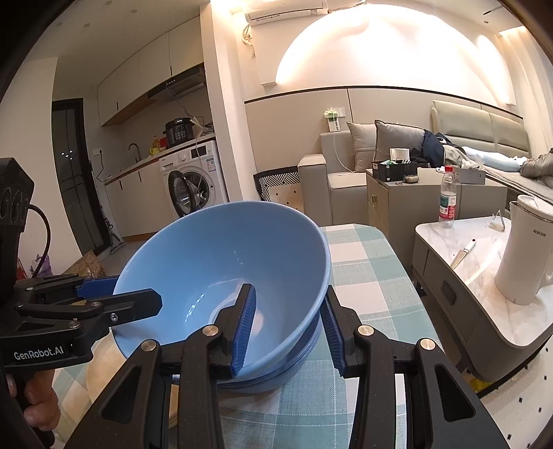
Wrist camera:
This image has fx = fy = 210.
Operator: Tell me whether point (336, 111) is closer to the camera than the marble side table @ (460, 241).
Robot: nope
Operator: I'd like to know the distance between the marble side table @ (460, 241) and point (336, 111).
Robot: 174.3 cm
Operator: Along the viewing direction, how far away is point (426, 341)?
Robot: 6.5 cm
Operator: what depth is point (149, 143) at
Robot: 212.1 cm
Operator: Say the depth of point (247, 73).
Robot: 169.8 cm
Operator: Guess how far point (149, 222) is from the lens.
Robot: 208.8 cm
